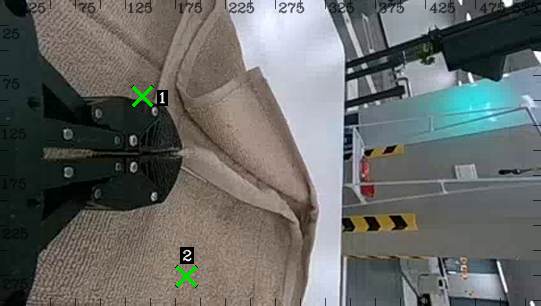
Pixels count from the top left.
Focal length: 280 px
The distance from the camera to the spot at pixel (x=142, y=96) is 0.7 ft.
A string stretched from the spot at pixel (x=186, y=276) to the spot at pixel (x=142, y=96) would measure 0.5 ft.
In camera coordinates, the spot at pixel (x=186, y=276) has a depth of 0.7 ft.
